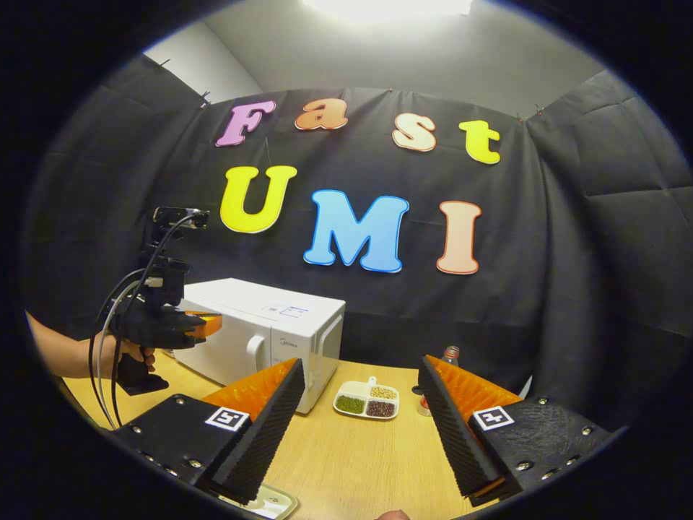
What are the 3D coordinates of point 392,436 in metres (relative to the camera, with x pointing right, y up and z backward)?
(0.090, -0.428, -0.352)

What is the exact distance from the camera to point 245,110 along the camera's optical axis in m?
0.909

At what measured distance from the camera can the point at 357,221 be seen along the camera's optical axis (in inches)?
32.00

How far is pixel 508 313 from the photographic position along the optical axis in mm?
689

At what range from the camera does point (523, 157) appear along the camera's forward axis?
66.3 cm

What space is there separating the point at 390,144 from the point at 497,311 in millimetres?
830

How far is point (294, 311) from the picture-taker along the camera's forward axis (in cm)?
48.0

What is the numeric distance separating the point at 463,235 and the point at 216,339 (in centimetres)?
82.6

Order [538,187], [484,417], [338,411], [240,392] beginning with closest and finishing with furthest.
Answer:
[484,417]
[240,392]
[338,411]
[538,187]

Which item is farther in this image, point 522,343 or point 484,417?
point 522,343

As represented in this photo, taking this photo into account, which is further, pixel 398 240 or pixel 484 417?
pixel 398 240

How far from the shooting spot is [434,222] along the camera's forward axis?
2.518 feet

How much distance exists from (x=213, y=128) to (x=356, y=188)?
94.9cm

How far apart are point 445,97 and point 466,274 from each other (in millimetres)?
937

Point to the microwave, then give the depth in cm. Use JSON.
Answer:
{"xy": [274, 328], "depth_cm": 38.0}

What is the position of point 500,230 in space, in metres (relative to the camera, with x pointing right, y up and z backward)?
(0.562, 0.126, -0.710)

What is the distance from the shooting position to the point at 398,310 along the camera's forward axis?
31.06 inches

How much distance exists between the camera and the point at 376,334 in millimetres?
801
